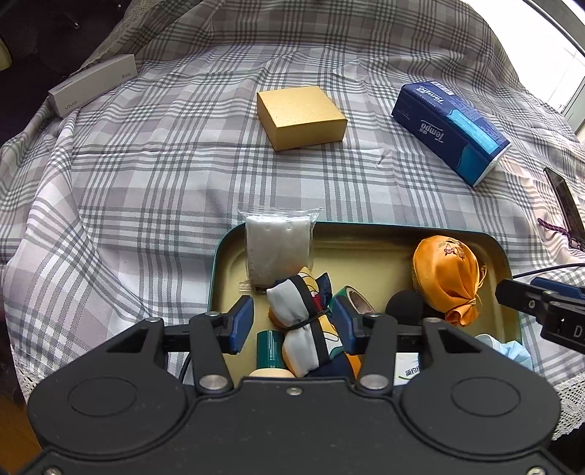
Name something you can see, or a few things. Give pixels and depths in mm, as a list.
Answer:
- bundled patterned cloth (311, 322): 190 mm

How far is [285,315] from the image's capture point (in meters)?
0.192

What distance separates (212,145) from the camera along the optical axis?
0.303 metres

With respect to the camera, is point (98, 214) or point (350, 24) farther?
point (350, 24)

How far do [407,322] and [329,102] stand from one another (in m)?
0.262

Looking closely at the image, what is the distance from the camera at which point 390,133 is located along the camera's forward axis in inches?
13.40

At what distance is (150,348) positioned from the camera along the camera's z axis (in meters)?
0.071

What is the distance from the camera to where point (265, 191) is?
0.908 ft

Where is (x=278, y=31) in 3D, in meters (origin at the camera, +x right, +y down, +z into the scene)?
(-0.036, -0.446, 0.463)

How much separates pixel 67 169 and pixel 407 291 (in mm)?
360

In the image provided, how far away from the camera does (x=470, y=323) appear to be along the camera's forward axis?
0.693ft

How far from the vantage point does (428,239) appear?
0.780 feet

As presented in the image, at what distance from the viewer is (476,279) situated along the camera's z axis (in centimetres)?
21.8

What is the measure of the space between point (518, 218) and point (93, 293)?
0.489 m

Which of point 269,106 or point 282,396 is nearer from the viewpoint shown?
point 282,396

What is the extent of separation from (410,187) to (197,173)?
0.795ft

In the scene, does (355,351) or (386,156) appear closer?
(355,351)

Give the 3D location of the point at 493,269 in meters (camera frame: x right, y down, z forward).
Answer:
(0.229, 0.036, 0.254)
